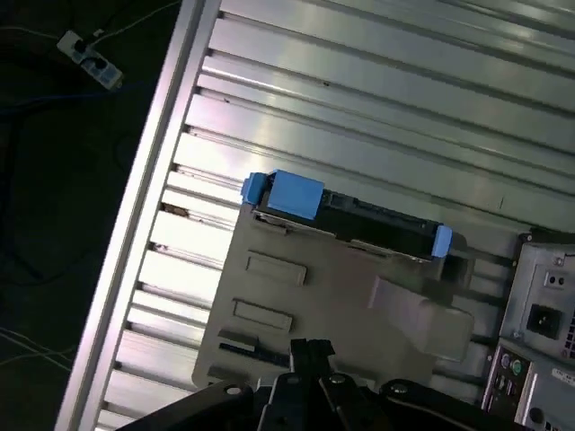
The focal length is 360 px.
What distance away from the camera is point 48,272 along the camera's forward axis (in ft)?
3.81

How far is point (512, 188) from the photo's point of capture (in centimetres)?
34.9

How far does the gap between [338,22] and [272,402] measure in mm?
361

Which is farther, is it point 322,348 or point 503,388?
point 503,388

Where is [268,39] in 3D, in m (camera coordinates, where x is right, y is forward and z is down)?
(-0.017, 0.354, -0.180)

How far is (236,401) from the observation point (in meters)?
0.10

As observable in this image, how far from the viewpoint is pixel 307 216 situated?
186mm

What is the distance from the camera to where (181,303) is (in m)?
0.34

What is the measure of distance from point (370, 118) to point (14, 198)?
1.27 metres

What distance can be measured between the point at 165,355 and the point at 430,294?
260 millimetres

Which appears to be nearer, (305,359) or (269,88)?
(305,359)

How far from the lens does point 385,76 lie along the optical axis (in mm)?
352

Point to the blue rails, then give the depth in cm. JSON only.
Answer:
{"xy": [292, 192], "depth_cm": 18.8}

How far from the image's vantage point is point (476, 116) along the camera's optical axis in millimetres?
351

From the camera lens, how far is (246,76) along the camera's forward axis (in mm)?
352

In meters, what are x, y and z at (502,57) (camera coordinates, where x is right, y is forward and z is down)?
(0.218, 0.354, -0.163)

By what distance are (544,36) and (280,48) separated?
26.5 cm
